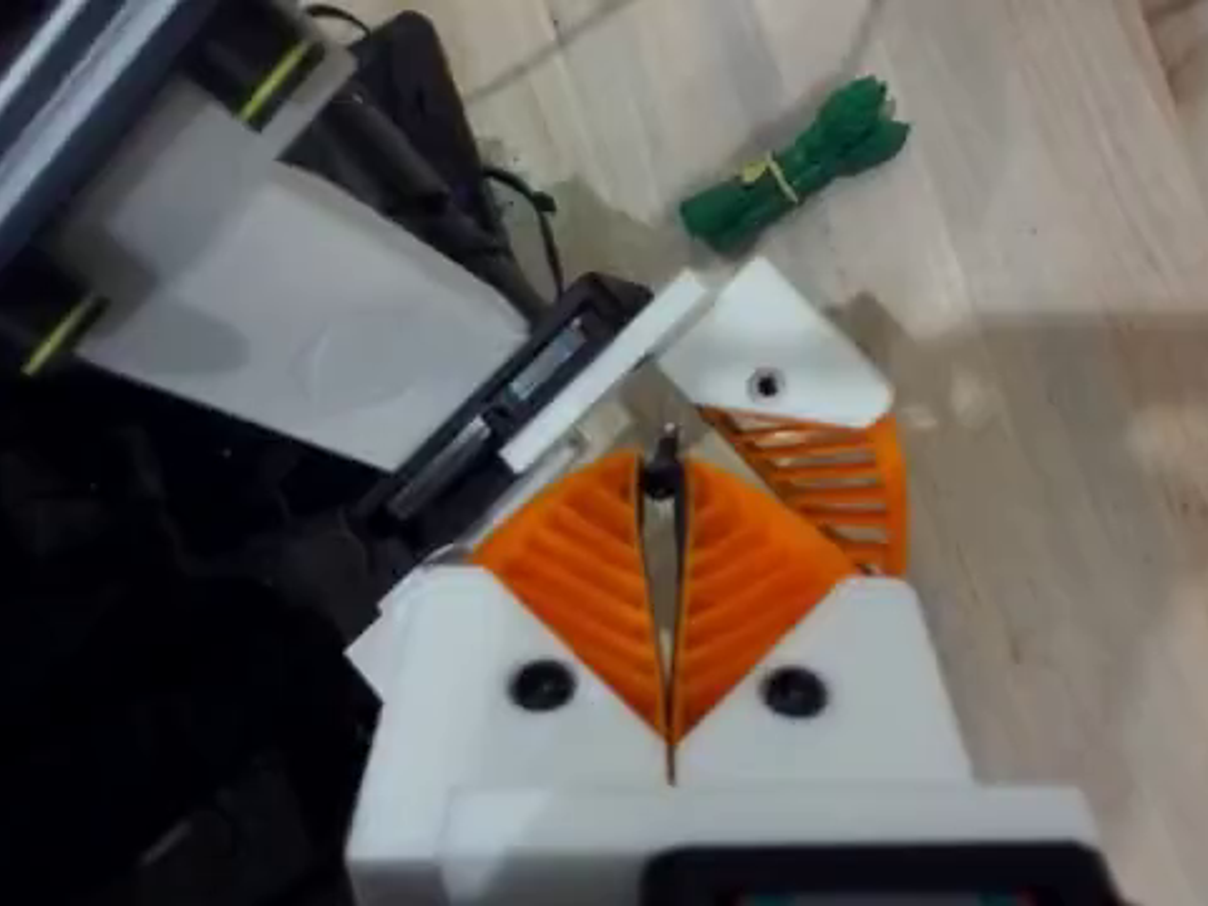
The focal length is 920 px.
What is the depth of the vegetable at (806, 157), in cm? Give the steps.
Real size ≈ 10.1 cm
Endpoints: (685, 229), (893, 106)
Size in pixels = √((893 − 685)² + (229 − 106)²) = 242 px
Distance = focal length × real size / size in pixels = 920 × 10.1 / 242 = 38.4 cm
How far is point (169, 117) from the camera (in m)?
0.165
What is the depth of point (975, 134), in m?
0.379
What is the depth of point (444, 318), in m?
0.224
